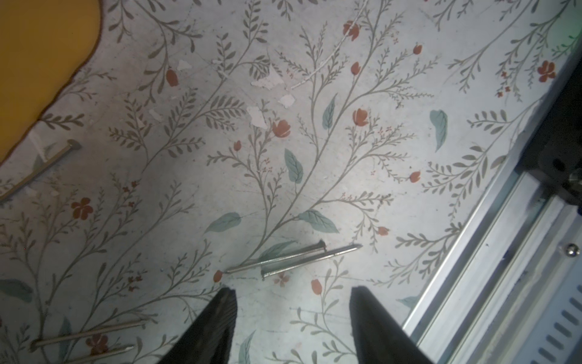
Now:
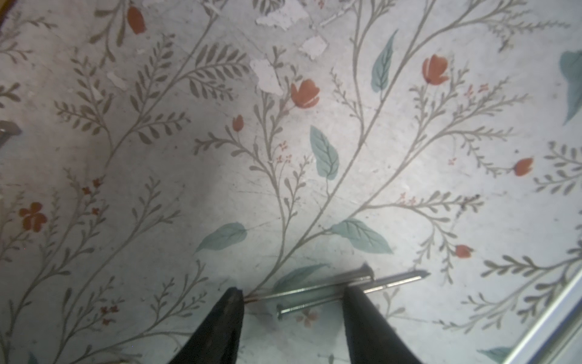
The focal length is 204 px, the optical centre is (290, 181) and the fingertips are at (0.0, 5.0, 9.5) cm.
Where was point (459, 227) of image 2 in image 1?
[379, 215]
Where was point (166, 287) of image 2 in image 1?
[180, 260]
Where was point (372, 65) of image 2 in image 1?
[323, 112]
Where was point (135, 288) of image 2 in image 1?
[157, 261]
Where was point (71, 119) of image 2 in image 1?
[119, 139]
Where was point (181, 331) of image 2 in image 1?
[189, 294]
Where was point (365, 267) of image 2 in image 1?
[320, 242]
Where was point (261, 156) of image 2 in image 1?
[252, 167]
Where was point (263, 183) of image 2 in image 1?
[253, 185]
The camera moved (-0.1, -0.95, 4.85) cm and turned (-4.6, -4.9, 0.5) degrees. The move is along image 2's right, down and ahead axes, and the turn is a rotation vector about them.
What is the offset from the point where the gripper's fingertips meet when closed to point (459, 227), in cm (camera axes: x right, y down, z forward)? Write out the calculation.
In image 1: (379, 215)
Lens distortion: small
With the camera's turn undone = (379, 215) rotated by (4.6, 4.9, -0.5) degrees = (400, 199)
Shift in x = 400 - 459 = -59 px
Pixels from centre = 400 - 290 = 110 px
Depth = (focal length * move right - pixels from centre * move ahead) / shift = (204 * (-0.1) - 110 * 4.85) / (-59) = (-20.4 - 533.5) / (-59) = -553.9 / (-59) = 9.4 cm
Right of the camera = (x - centre x) * depth / focal length = (459 - 290) * 9.4 / 204 = 7.8 cm
Down from the camera = (y - centre y) * depth / focal length = (227 - 181) * 9.4 / 204 = 2.1 cm
From the fingertips = (right, down, depth) - fingertips = (7.8, 2.1, 9.4) - (0.0, 5.0, 9.5) = (7.8, -2.9, -0.1) cm
Would closing now pinch that exact spot? no
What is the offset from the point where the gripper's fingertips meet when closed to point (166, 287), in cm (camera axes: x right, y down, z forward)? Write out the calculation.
In image 1: (180, 260)
Lens distortion: small
With the camera's turn undone = (180, 260) rotated by (4.6, 4.9, -0.5) degrees = (205, 240)
Shift in y = 240 - 287 = -47 px
Pixels from centre = 240 - 181 = 59 px
Depth = (focal length * move down - pixels from centre * move ahead) / shift = (204 * (-0.95) - 59 * 4.85) / (-47) = (-193.8 - 286.15) / (-47) = -479.95 / (-47) = 10.2 cm
Right of the camera ≈ -6.2 cm
Down from the camera ≈ 5.0 cm
From the fingertips = (right, down, depth) - fingertips = (-6.2, 5.0, 10.2) - (0.0, 5.0, 9.5) = (-6.2, 0.0, 0.7) cm
Would closing now pinch that exact spot? no
